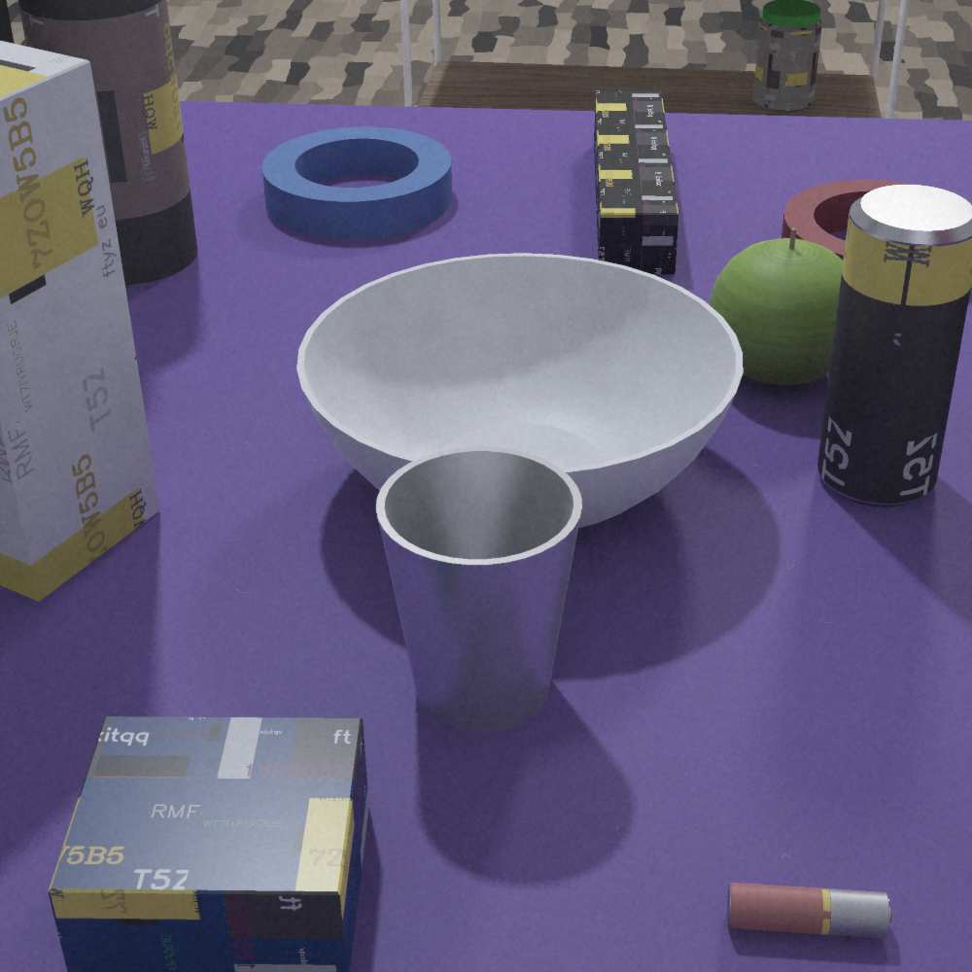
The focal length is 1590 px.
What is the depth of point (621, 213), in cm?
87.7
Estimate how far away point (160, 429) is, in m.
0.768
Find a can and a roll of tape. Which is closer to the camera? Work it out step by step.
Can: pixel (896, 343), depth ≈ 65.6 cm
Roll of tape: pixel (358, 205), depth ≈ 92.7 cm
Compare the depths: 65.6 < 92.7
Answer: can
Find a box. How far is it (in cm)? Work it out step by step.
Location: (215, 847)
Edges: (63, 844), (364, 844)
Span in the image = 364 - 63 = 301 px
True span ≈ 9.6 cm
Depth = focal length · true span / span in the image = 1590 · 9.6 / 301 = 50.7 cm
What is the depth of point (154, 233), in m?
0.884
